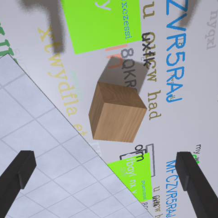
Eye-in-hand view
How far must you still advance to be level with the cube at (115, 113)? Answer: 0.047 meters
